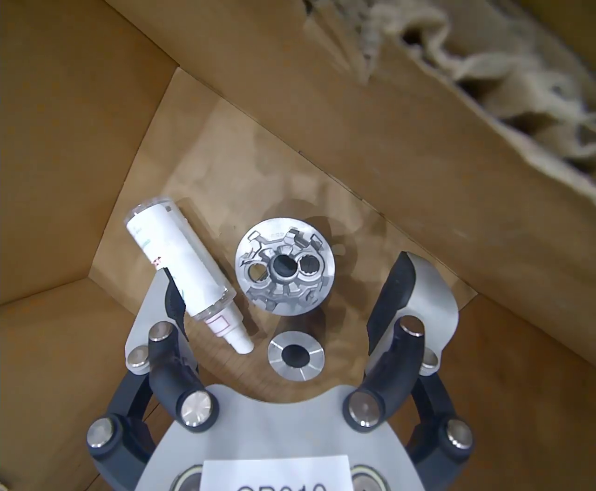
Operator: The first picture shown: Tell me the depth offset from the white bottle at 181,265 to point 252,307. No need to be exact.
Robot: around 4 centimeters
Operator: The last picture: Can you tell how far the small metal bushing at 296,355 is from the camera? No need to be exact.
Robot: around 15 centimeters
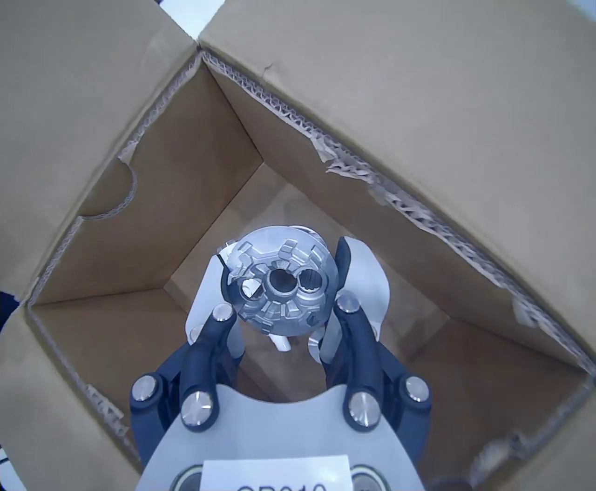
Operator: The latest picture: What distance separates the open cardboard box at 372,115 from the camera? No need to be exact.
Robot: around 11 centimeters
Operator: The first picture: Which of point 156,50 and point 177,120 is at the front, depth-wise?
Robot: point 156,50
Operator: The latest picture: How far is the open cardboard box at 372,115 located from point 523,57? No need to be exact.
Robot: around 8 centimeters
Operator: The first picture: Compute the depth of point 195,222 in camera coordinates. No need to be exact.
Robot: around 19 centimeters
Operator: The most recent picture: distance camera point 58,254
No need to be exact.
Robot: around 15 centimeters
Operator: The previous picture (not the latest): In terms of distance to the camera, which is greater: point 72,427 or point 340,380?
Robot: point 340,380
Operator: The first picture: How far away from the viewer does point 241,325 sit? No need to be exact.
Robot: around 18 centimeters
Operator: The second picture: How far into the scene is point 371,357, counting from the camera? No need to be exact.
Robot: around 7 centimeters
